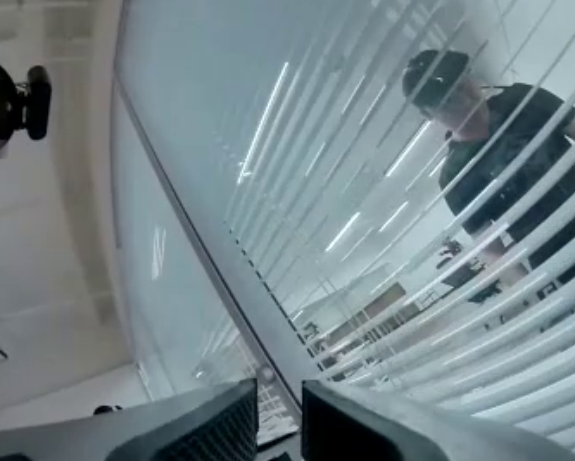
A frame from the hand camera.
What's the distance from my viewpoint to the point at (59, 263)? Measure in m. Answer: 2.010 m
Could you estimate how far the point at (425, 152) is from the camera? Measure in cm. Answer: 19.6 cm
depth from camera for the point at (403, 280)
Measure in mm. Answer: 228 mm
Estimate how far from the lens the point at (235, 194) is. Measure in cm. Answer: 38.5 cm
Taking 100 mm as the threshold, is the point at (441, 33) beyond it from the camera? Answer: yep
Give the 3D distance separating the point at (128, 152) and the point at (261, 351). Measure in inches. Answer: 31.4 in
